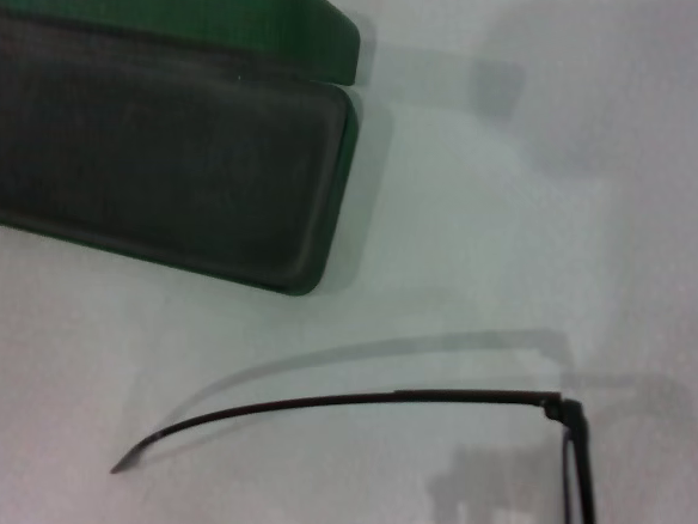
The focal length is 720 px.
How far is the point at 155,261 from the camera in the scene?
21.7cm

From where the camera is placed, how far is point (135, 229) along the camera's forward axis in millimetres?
218

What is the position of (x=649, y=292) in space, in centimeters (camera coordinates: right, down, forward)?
(8.1, 0.8, 19.6)

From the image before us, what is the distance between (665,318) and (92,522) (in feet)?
0.566

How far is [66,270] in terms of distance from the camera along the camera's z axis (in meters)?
0.228

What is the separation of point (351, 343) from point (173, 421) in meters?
0.058

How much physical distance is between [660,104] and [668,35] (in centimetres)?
2.0

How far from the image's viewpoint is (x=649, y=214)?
0.199 meters

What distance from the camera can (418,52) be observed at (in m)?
0.217

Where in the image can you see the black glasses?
(359, 401)

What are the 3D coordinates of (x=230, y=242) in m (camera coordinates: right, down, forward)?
(-0.034, -0.006, 0.210)

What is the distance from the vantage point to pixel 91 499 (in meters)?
0.215

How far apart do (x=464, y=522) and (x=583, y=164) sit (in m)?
0.104

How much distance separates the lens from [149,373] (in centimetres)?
21.8

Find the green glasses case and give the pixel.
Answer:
(145, 141)

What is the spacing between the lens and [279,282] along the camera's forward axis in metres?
0.205
